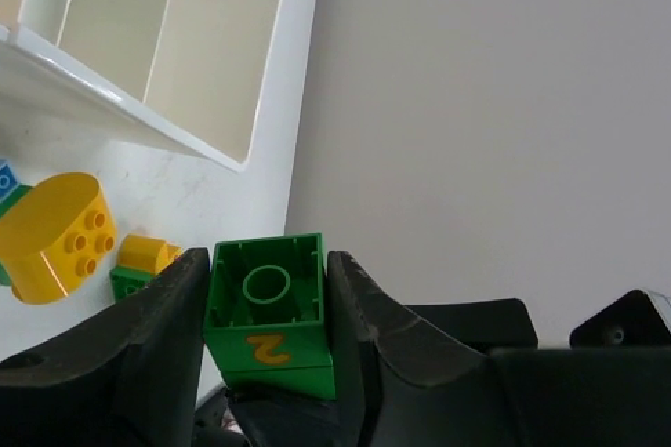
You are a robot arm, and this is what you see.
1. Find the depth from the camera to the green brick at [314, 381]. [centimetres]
15.1 centimetres
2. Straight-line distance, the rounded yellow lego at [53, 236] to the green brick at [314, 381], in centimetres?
15.1 centimetres
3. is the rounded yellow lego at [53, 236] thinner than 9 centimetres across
yes
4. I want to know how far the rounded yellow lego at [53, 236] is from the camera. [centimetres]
24.2 centimetres
